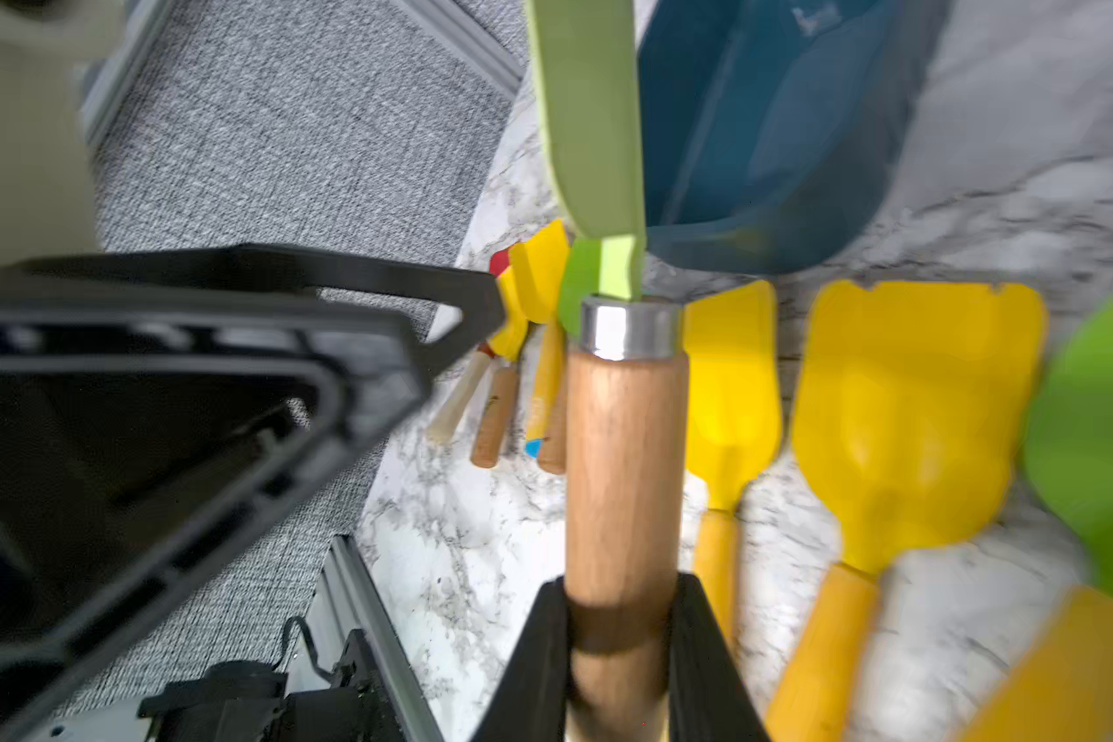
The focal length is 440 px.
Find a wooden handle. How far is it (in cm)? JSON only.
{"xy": [628, 397], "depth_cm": 7.1}
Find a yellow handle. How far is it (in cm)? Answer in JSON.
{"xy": [808, 709], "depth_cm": 14.3}
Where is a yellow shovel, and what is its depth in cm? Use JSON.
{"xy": [922, 356], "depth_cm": 15.9}
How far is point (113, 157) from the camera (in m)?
0.50
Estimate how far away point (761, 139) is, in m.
0.27
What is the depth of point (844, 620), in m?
0.15
